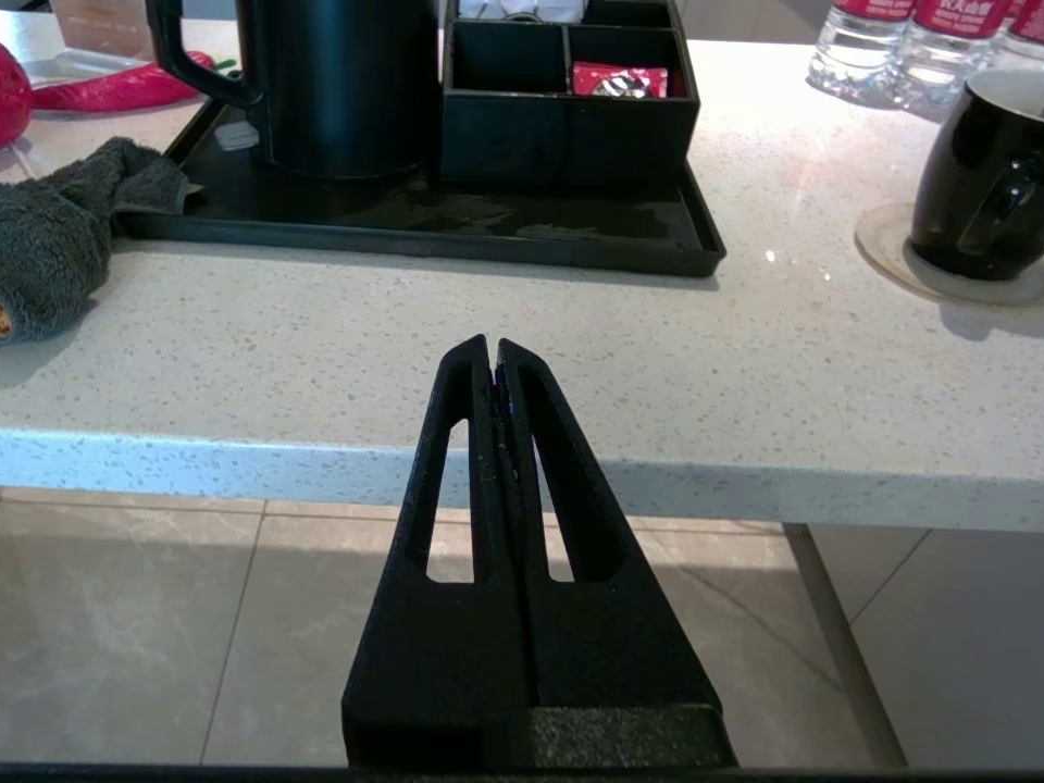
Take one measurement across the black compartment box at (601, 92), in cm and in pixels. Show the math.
Physical size ~ 16.2 cm
Edge pixels: (444, 92), (696, 92)
Size in pixels = 696 - 444 = 252 px
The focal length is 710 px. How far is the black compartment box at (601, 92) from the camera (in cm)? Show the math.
Depth = focal length * physical size / size in pixels = 710 * 16.2 / 252 = 45.6 cm
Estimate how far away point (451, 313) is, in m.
0.385
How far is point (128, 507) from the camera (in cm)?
138.8
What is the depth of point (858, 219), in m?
0.473
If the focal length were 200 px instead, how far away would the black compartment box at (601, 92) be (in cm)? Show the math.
Depth = focal length * physical size / size in pixels = 200 * 16.2 / 252 = 12.9 cm
